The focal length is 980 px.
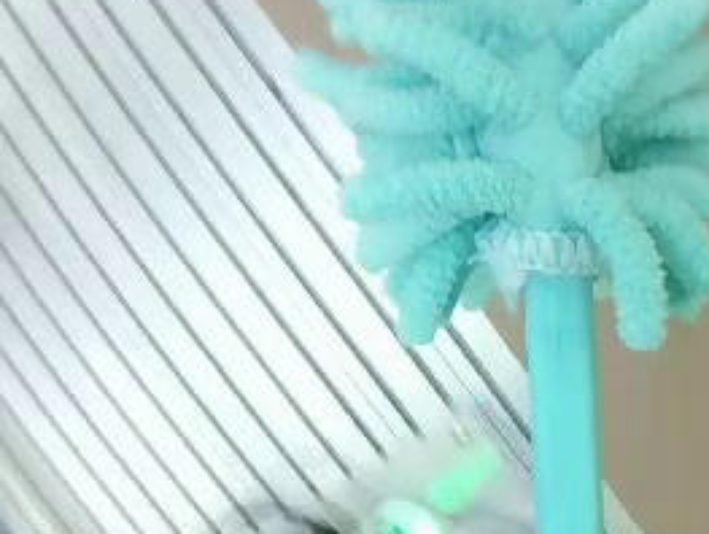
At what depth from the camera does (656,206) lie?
4.74 inches

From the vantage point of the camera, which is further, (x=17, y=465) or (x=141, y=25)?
(x=17, y=465)

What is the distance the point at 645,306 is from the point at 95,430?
0.627 meters

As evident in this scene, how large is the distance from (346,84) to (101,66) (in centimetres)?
52.7

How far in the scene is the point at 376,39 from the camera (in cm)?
12.3

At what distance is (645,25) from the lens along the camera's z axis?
0.378 ft

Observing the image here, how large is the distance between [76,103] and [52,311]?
150 millimetres

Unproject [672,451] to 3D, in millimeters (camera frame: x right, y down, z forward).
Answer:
(142, 82, 411)

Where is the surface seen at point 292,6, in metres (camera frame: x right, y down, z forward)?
(-0.029, -0.114, 0.417)

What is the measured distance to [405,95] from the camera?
4.85 inches

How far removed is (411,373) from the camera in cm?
59.6

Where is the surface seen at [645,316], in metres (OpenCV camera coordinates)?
(0.036, 0.006, 0.118)

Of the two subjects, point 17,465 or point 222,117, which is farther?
point 17,465

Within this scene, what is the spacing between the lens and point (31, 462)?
0.720m

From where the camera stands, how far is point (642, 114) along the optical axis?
123mm

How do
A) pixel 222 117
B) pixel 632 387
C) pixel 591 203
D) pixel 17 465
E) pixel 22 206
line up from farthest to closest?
pixel 17 465 → pixel 22 206 → pixel 222 117 → pixel 632 387 → pixel 591 203

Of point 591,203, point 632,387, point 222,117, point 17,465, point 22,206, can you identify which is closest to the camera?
point 591,203

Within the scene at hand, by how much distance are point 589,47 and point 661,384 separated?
315mm

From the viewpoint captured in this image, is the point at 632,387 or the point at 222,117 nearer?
the point at 632,387

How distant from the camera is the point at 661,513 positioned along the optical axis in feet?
1.381

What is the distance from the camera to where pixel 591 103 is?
0.116 m

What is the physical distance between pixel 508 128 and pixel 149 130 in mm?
526

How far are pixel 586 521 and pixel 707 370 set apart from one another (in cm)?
30.6
